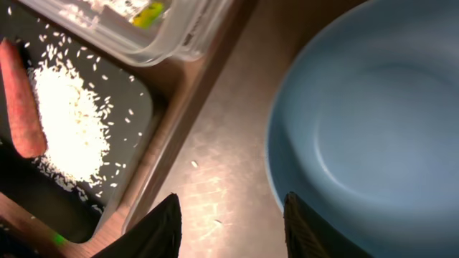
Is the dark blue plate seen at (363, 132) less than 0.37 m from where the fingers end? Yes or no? yes
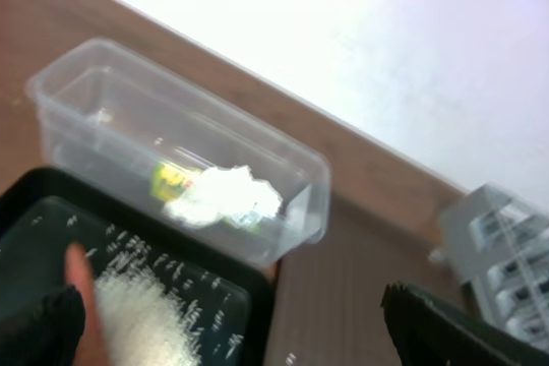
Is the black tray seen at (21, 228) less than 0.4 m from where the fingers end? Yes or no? yes
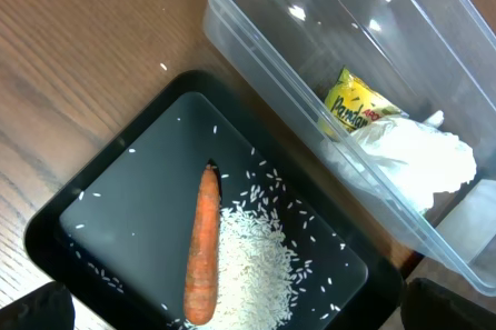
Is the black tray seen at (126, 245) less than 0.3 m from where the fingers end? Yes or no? yes
